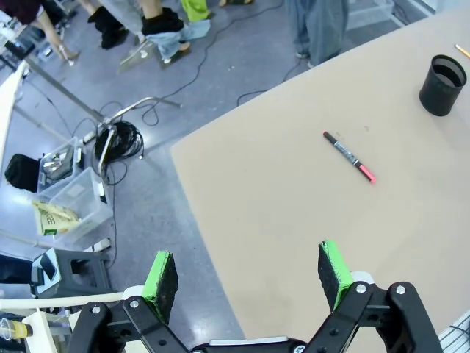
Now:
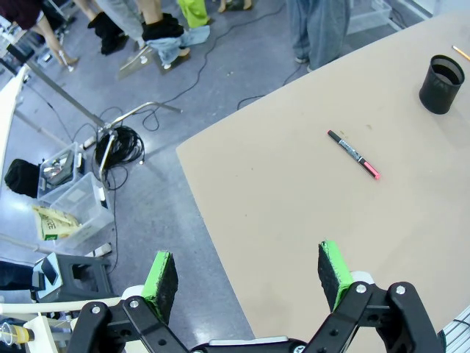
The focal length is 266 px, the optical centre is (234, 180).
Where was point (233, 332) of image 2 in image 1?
[230, 328]
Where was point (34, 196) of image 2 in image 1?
[34, 191]
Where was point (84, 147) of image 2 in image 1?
[84, 142]
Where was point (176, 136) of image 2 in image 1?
[176, 131]
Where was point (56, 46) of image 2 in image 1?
[56, 41]
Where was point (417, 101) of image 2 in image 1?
[417, 102]
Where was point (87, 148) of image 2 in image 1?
[87, 143]
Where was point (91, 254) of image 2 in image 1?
[90, 249]
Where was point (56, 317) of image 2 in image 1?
[56, 312]
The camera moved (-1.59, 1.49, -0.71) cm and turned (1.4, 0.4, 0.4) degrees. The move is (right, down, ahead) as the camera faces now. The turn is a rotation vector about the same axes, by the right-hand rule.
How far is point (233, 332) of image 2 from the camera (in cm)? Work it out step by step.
In image 1: (230, 328)
Lens distortion: too large to triangulate
Depth by eye ~ 121.5 cm
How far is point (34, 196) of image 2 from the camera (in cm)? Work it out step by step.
In image 1: (34, 191)
Lens distortion: too large to triangulate
Depth by eye ~ 192.8 cm
